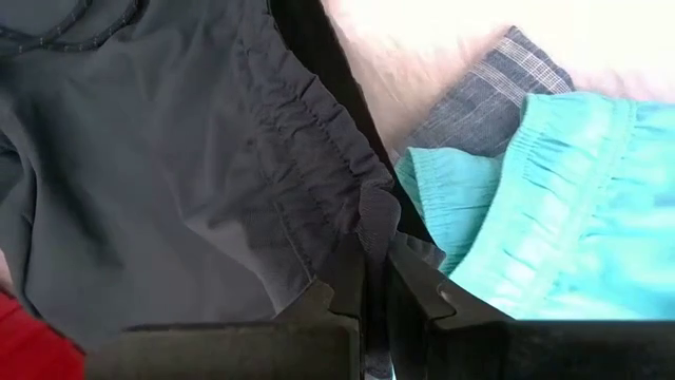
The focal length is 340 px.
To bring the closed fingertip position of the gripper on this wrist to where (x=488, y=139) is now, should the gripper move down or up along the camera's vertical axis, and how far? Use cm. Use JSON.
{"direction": "up", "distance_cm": 5.0}

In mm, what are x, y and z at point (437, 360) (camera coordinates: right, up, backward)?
(15, -26, -54)

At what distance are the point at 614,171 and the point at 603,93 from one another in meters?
0.071

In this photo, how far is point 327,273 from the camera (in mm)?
78

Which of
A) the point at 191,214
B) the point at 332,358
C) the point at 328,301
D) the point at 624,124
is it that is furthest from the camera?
the point at 191,214

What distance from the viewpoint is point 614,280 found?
16.2 centimetres

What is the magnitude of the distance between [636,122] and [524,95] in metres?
0.052

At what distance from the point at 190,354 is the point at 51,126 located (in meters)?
0.344

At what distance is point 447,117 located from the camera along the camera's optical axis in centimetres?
20.5

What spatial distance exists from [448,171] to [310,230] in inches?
3.38

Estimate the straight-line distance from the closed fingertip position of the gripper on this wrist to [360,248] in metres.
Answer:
0.016

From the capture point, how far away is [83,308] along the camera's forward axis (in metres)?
0.327

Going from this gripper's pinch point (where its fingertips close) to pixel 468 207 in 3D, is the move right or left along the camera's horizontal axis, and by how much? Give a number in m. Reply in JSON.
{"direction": "right", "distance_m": 0.056}

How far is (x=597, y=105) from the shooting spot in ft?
0.527

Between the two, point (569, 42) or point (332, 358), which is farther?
point (569, 42)

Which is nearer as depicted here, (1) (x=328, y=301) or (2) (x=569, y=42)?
(1) (x=328, y=301)

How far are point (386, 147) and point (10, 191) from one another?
0.332 meters

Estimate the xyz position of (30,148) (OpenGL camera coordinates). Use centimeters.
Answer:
(-25.6, 3.7, -27.9)

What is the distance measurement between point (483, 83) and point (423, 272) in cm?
15.7

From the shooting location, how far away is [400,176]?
202mm

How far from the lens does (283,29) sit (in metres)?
0.214

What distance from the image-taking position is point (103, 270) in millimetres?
311

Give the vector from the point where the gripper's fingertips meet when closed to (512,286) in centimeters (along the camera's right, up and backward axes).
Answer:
(7.1, -2.5, -5.1)

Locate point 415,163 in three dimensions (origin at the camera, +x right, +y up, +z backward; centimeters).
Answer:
(4.1, 1.7, -18.8)

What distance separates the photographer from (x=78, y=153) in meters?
0.288

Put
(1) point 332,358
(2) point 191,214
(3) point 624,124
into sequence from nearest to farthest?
(1) point 332,358, (3) point 624,124, (2) point 191,214

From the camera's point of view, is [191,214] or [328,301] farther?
[191,214]
